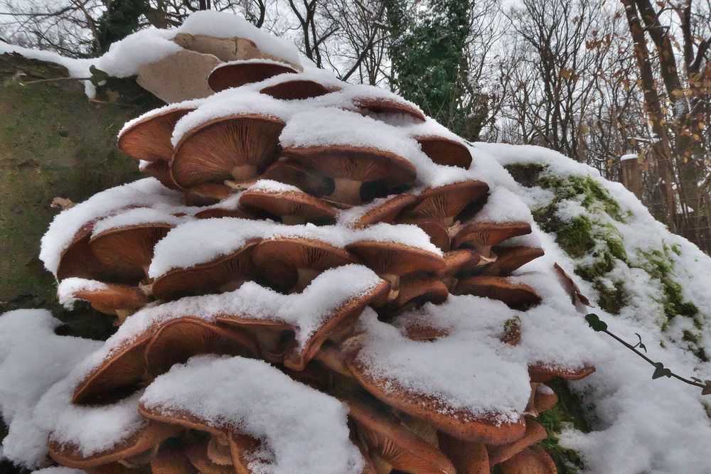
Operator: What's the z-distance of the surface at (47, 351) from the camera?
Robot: 26.9 centimetres
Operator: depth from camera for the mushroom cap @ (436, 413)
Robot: 20.0 centimetres
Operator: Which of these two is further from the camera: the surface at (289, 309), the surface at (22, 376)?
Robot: the surface at (22, 376)
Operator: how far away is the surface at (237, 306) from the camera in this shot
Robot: 22.1 centimetres
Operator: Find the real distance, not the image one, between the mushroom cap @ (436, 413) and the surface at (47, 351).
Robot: 22.7 centimetres
